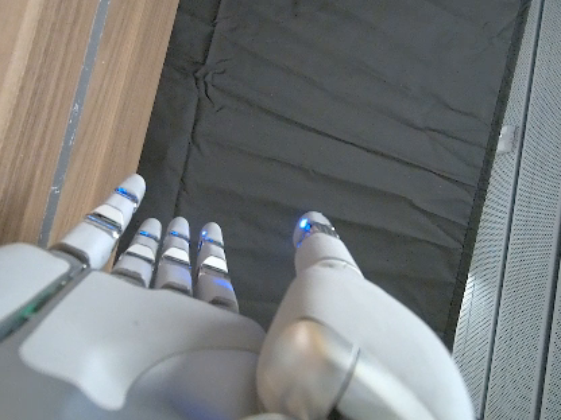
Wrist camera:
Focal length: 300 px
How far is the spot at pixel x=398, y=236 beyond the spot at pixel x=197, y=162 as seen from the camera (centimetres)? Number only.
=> 20.1
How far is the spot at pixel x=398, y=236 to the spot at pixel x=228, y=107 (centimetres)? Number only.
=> 50.1
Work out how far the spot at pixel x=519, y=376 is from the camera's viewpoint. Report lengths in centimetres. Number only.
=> 130.6
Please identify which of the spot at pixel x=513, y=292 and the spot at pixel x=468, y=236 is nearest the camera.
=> spot at pixel x=468, y=236
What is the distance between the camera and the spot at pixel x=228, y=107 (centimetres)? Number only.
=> 62.5
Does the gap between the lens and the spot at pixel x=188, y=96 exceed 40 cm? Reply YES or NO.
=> YES
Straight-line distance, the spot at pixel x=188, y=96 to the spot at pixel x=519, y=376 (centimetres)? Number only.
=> 153.5
